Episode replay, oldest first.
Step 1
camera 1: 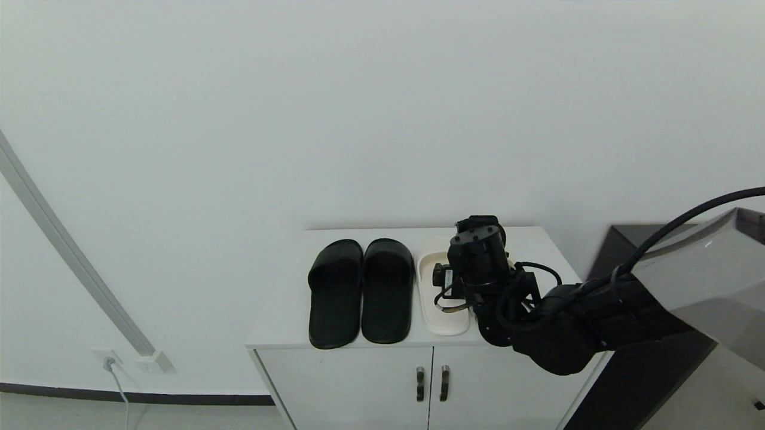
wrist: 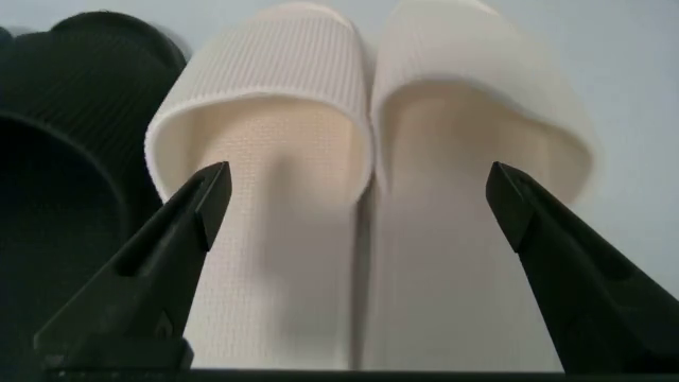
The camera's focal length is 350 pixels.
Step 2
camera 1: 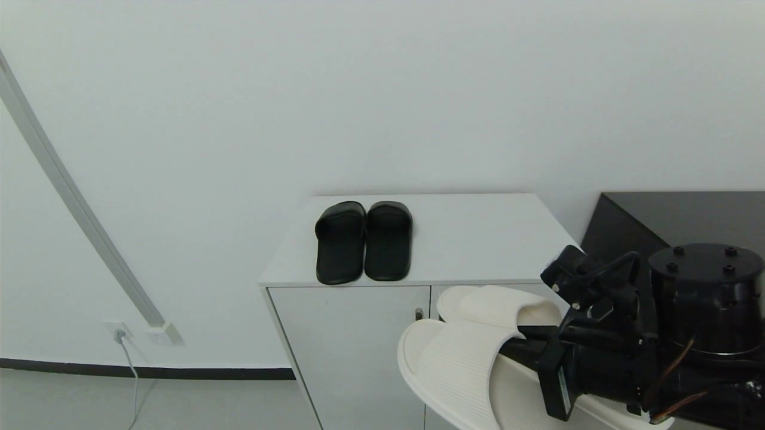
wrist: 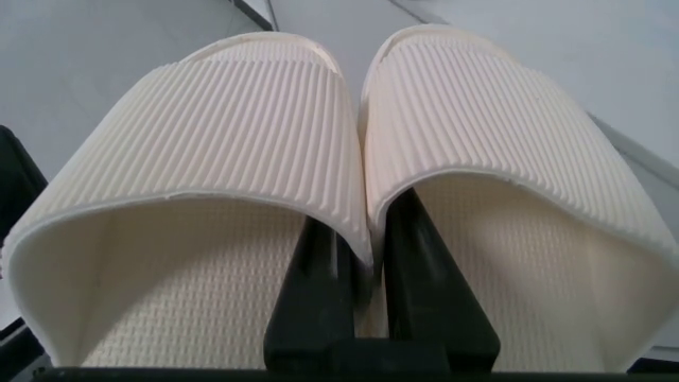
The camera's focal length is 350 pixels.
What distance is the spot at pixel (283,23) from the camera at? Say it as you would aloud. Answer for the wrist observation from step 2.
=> Six hundred sixty-eight millimetres
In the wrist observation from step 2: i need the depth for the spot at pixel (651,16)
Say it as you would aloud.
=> Two hundred seventy-seven millimetres
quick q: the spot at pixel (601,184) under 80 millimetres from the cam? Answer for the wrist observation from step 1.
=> No
